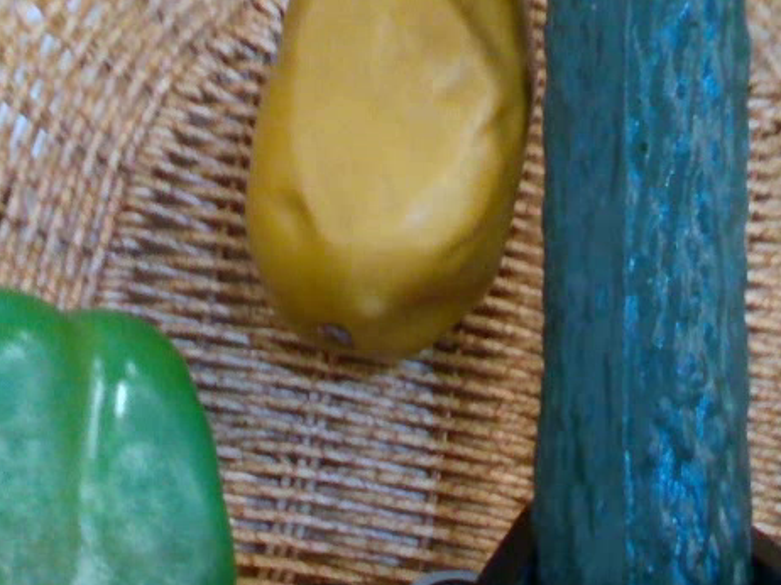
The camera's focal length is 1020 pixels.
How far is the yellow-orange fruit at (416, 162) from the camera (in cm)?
19.0
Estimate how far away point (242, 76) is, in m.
0.250
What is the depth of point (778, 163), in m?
0.250
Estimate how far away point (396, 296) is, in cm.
19.0
